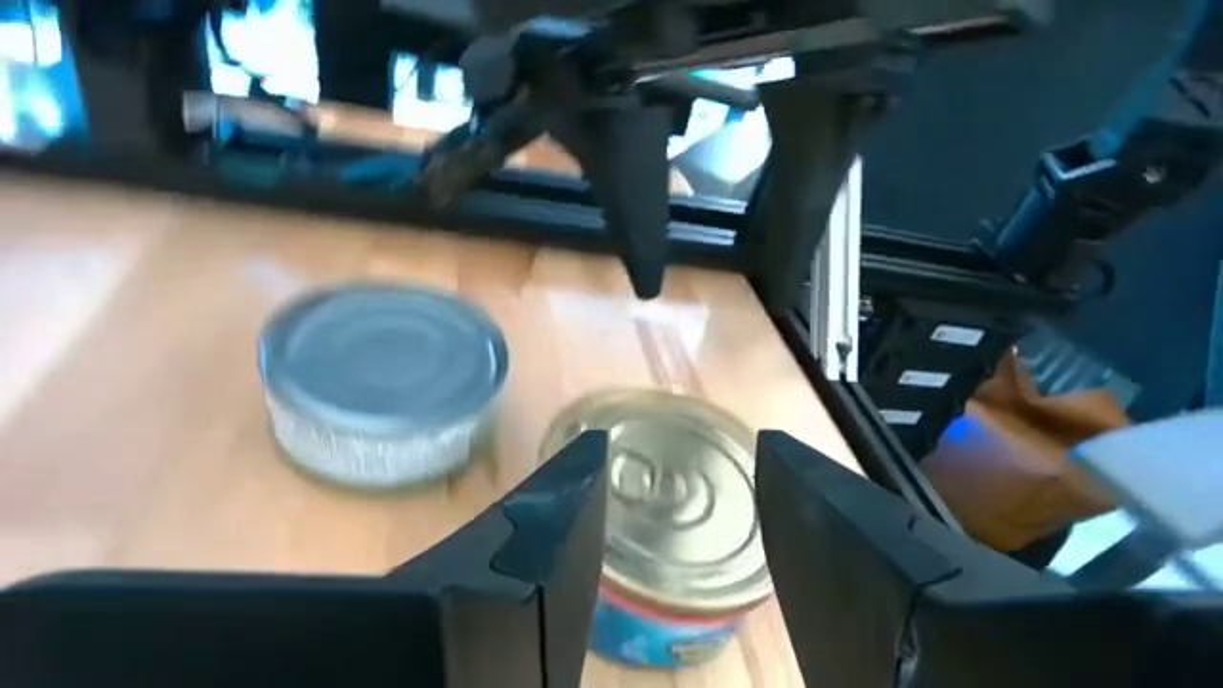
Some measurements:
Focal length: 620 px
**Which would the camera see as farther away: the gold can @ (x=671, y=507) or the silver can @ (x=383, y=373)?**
The silver can.

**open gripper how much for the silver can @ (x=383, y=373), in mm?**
77 mm.

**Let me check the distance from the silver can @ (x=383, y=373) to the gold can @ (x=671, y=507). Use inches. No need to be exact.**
4 in.

